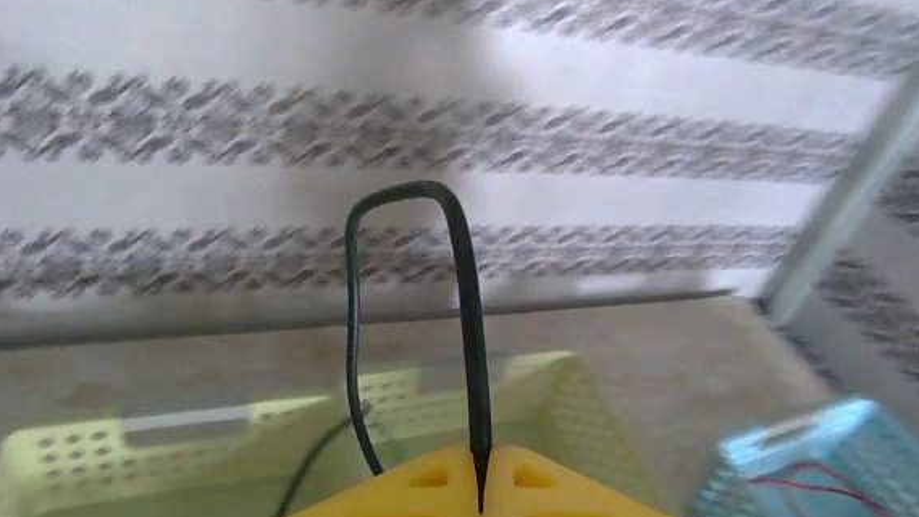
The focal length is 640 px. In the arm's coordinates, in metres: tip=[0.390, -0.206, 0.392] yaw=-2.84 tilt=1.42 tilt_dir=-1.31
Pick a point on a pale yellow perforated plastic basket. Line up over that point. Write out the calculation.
Pale yellow perforated plastic basket: pixel (67, 477)
Going straight down, the gripper lands: below the image
Gap right in the image ~ -0.189 m
Gap up in the image ~ 0.195 m
Image right, in the arm's axes = (cos(yaw), sin(yaw)) = (cos(-2.84), sin(-2.84)) = (-0.955, -0.297)
Image up, in the arm's axes = (-sin(yaw), cos(yaw)) = (0.297, -0.955)
Move = gap right * image right + gap up * image up = -0.189 * (-0.955, -0.297) + 0.195 * (0.297, -0.955) = (0.238, -0.130) m
New position = tip + move = (0.390, -0.206) + (0.238, -0.130) = (0.628, -0.336) m
Distance to move = sqrt(0.238**2 + (-0.130)**2) = 0.271 m
Already lined up (within 0.02 m)? 0.271 >= 0.02, so no
